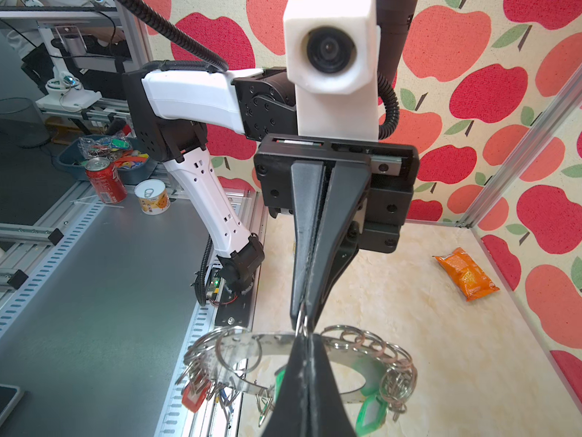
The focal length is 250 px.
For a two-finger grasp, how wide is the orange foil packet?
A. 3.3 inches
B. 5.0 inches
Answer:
A
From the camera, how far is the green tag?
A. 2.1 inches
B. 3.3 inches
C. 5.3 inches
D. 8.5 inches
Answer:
C
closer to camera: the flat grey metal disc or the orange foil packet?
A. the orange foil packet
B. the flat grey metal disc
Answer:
B
